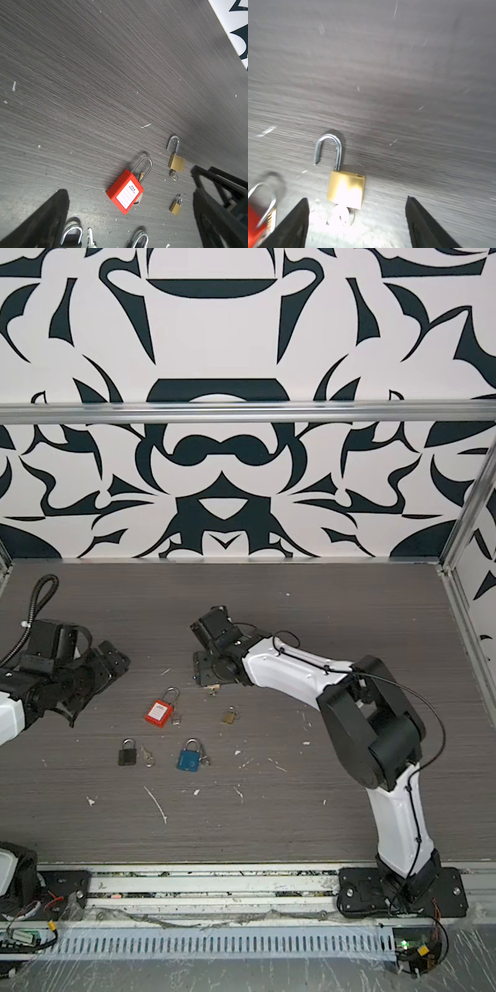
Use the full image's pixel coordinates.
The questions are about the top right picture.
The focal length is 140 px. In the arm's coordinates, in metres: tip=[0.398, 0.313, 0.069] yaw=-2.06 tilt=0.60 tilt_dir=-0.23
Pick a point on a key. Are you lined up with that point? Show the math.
Key: at (343, 214)
Spot straight below the gripper: (364, 186)
Offset right in the picture ≈ -0.022 m
Offset up in the picture ≈ -0.027 m
Picture right, in the arm's axes = (cos(yaw), sin(yaw)) = (cos(-2.06), sin(-2.06)) = (-0.470, -0.883)
Picture up, in the arm's axes = (-sin(yaw), cos(yaw)) = (0.883, -0.470)
Move = offset right × picture right + offset up × picture up = -0.022 × (-0.470, -0.883) + (-0.027) × (0.883, -0.470) = (-0.014, 0.032) m
Target = tip + move = (0.398, 0.313) + (-0.014, 0.032) = (0.384, 0.345) m
Length of the move = √((-0.014)² + 0.032²) = 0.035 m
Lined up (within 0.02 m)? 0.035 ≥ 0.02, so no
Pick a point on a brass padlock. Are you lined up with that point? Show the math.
Brass padlock: at (346, 188)
Spot straight below the gripper: (364, 186)
Offset right in the picture ≈ -0.017 m
Offset up in the picture ≈ -0.002 m
Picture right, in the arm's axes = (cos(yaw), sin(yaw)) = (cos(-2.06), sin(-2.06)) = (-0.470, -0.883)
Picture up, in the arm's axes = (-sin(yaw), cos(yaw)) = (0.883, -0.470)
Move = offset right × picture right + offset up × picture up = -0.017 × (-0.470, -0.883) + (-0.002) × (0.883, -0.470) = (0.006, 0.016) m
Target = tip + move = (0.398, 0.313) + (0.006, 0.016) = (0.404, 0.329) m
Length of the move = √(0.006² + 0.016²) = 0.017 m
Lined up (within 0.02 m)? 0.017 < 0.02, so yes
